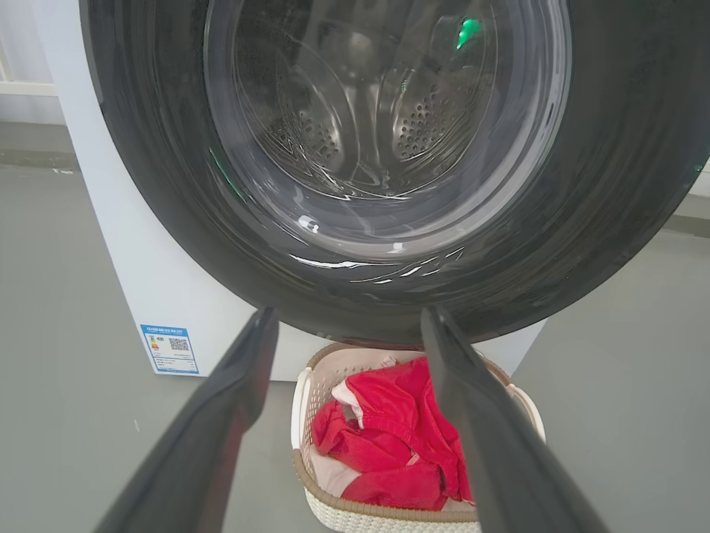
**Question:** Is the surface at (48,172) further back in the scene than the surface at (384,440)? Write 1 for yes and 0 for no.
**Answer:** 1

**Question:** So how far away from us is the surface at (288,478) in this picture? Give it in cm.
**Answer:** About 51.9cm.

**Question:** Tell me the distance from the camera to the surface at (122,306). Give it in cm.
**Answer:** 76.5cm or so.

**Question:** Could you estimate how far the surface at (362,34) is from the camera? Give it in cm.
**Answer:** That's 36.7cm.

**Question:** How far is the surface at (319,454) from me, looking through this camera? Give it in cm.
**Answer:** Close to 49.8cm.

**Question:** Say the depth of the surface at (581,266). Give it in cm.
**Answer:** 33.8cm or so.

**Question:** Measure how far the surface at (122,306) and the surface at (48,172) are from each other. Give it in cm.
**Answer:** About 82.7cm, straight-line.

